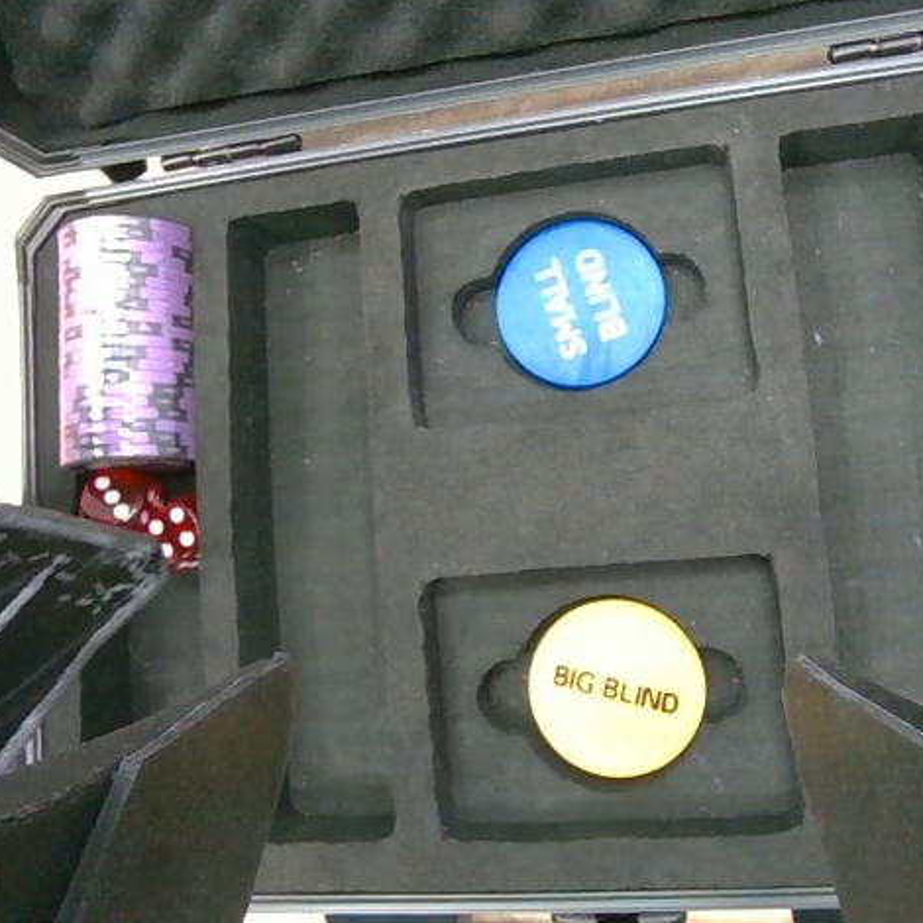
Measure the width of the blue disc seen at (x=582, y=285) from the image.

Around 4.9 centimeters, I'd say.

